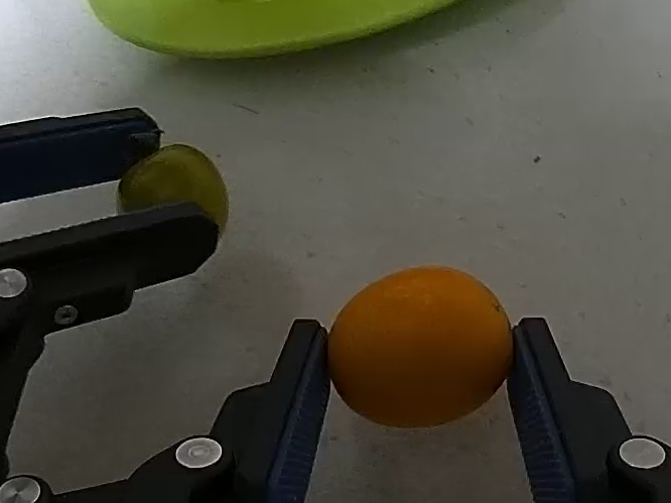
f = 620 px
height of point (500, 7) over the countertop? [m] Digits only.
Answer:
0.000
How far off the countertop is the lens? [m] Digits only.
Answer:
0.143
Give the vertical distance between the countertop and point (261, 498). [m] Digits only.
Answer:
0.063
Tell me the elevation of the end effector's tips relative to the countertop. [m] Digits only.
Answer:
0.017
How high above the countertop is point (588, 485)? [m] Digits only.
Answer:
0.057
